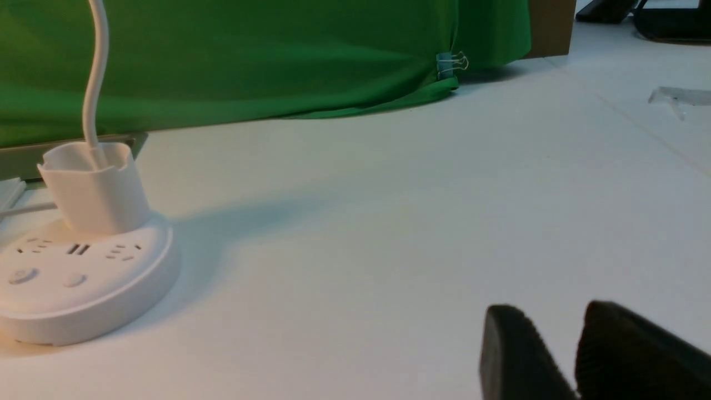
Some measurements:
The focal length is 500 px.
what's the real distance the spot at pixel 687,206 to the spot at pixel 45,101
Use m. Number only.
0.654
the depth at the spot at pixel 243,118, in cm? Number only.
62.7
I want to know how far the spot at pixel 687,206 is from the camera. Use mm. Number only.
422
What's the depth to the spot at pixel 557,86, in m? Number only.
0.665
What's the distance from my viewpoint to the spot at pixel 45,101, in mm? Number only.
568
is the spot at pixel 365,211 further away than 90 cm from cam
no
